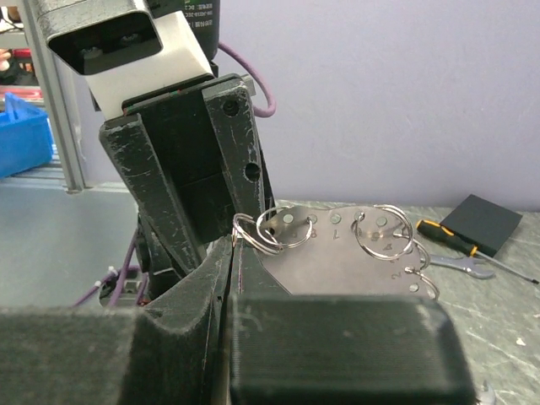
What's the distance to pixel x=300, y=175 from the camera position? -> 752 millimeters
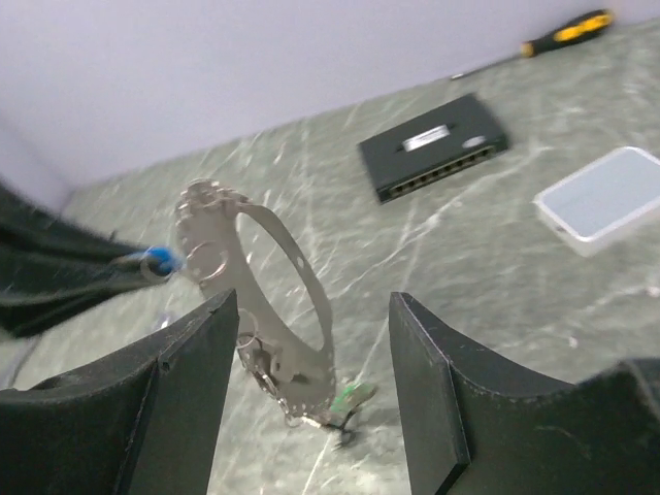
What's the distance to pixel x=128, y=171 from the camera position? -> 867 millimeters
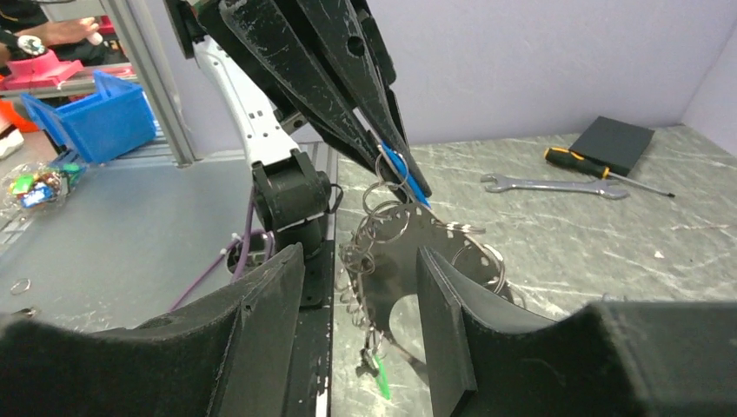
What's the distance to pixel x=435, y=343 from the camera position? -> 103 millimeters
